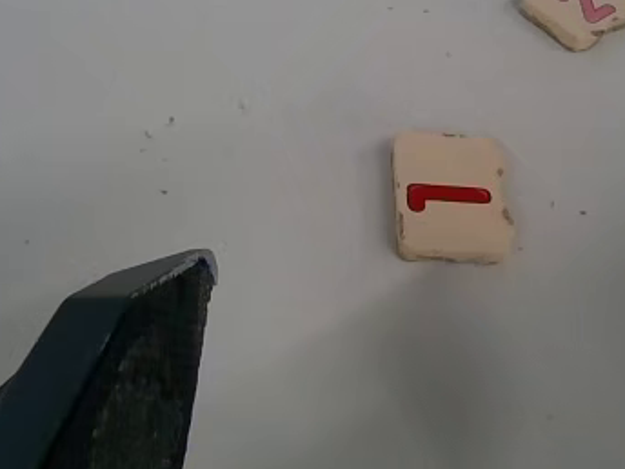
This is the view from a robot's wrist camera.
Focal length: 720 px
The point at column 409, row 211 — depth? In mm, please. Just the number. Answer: 162
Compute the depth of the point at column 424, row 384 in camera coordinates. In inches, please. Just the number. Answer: 5.7
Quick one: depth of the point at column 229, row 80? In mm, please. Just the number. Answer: 191
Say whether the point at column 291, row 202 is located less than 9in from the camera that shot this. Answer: Yes
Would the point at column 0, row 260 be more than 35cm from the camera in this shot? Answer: No
